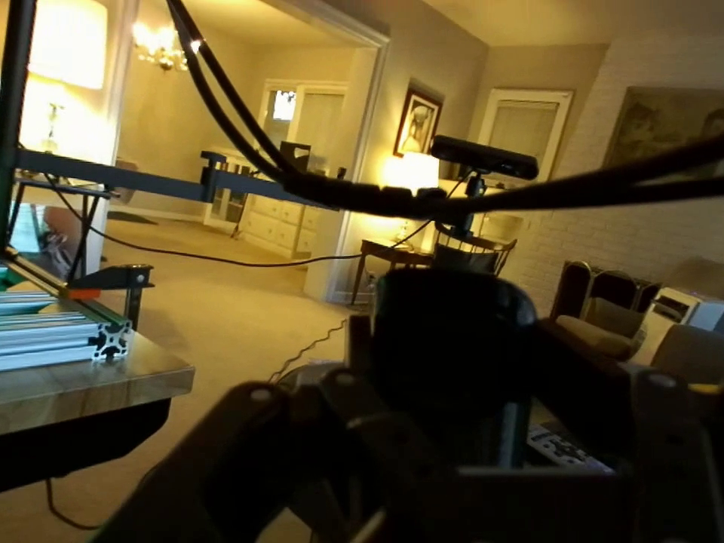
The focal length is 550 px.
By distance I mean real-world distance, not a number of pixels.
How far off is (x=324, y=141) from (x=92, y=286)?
4.05 meters

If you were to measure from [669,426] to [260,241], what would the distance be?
5030 mm

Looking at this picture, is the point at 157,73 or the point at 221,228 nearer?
the point at 157,73

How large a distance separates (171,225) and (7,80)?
14.803 feet

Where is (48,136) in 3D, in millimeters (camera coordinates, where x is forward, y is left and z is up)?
(3008, 1714, 737)

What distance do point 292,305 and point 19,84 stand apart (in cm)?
311.8

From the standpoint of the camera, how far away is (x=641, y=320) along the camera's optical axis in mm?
2990

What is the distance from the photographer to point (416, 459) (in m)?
0.09

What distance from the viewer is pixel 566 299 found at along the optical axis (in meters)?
3.72

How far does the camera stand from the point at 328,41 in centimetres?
430.5

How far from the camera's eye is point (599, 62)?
382.0cm

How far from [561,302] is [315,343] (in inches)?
68.43

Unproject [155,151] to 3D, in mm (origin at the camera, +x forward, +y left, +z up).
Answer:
(4137, 1549, 903)

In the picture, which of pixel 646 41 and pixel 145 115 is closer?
pixel 646 41

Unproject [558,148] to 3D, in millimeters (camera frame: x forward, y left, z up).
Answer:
(4028, -1417, 891)

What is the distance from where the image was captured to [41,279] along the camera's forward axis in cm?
65.3

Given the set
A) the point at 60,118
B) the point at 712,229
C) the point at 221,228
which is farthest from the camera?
the point at 221,228

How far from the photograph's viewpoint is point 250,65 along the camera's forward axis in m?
4.92

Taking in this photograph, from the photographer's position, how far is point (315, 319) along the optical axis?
139.08 inches

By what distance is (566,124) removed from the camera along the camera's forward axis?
157.13 inches

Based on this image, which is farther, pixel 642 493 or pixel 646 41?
pixel 646 41

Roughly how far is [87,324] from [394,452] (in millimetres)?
508

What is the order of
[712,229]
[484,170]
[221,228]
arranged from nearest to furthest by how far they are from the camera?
[484,170]
[712,229]
[221,228]
